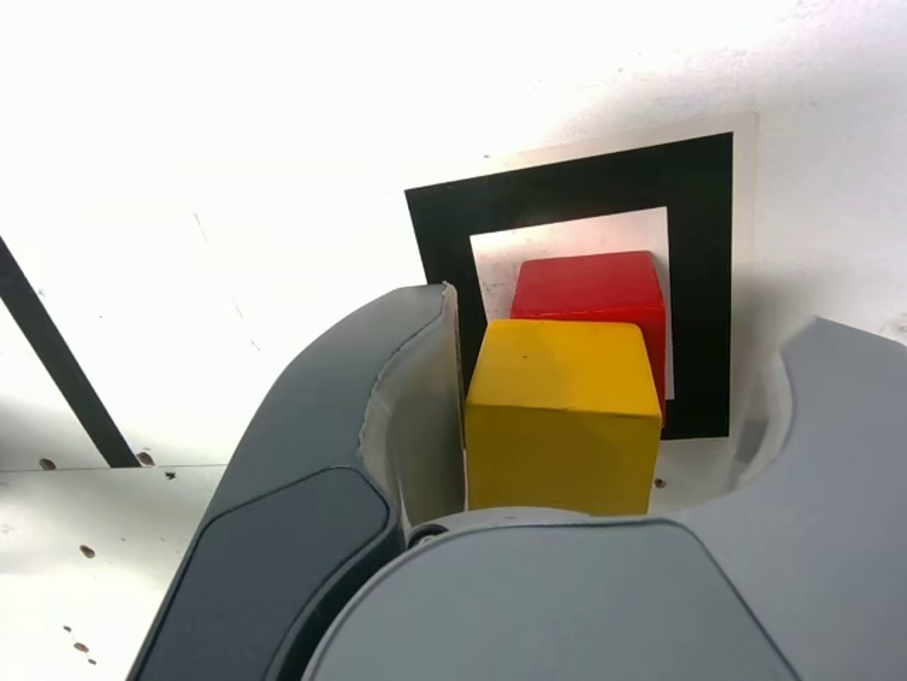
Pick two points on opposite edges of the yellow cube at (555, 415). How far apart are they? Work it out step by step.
Real size ~ 4.1 cm
Opposite edges: (465, 412), (660, 420)
Apparent size = sqrt((660 - 465)**2 + (420 - 412)**2) = 195 px
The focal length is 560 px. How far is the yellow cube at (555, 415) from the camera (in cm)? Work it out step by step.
Distance = focal length * real size / apparent size = 560 * 4.1 / 195 = 11.8 cm
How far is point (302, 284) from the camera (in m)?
0.204
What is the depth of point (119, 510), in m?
0.296
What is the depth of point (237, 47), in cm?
16.8
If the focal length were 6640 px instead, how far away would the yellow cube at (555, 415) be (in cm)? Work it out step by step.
Distance = focal length * real size / apparent size = 6640 * 4.1 / 195 = 139.6 cm
